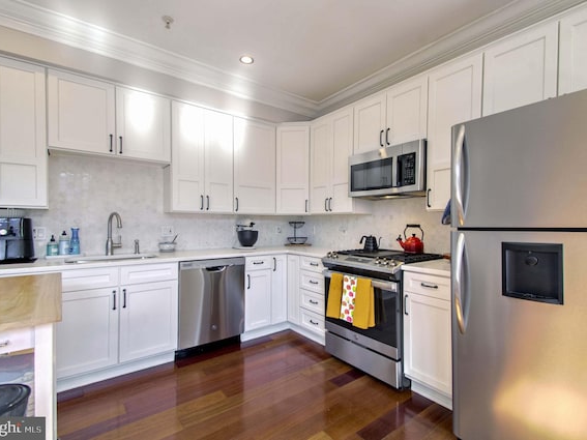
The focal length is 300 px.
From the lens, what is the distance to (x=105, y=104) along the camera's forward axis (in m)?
2.65

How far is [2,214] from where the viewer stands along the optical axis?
8.18ft

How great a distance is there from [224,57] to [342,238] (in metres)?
2.28

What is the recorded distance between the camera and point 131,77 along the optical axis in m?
2.74

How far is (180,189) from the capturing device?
3.07 metres

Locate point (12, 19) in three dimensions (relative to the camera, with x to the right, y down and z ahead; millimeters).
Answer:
(-1997, -1433, 2223)

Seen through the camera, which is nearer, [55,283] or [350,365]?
[55,283]

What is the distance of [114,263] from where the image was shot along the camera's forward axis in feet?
7.98

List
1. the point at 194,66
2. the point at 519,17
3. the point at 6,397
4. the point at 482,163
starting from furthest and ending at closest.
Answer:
the point at 194,66
the point at 519,17
the point at 482,163
the point at 6,397

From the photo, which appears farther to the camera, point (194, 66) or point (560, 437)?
point (194, 66)

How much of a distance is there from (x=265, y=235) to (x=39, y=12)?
2830 mm

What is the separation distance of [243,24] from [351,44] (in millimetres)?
921

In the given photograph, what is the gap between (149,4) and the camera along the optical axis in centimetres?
216

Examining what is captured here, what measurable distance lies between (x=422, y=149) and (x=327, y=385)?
1991mm

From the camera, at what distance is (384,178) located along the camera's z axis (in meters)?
2.65

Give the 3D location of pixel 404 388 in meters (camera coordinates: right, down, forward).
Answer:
(0.83, 1.26, 2.21)

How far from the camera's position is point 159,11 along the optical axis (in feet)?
7.35

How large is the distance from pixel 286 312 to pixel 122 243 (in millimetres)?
1838

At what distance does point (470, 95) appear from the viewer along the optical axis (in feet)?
6.82

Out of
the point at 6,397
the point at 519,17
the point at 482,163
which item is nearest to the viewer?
the point at 6,397

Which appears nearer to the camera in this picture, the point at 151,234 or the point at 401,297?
the point at 401,297

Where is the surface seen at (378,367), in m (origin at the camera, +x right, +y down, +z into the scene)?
(0.66, 1.14, 2.31)

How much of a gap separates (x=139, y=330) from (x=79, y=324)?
1.40 ft
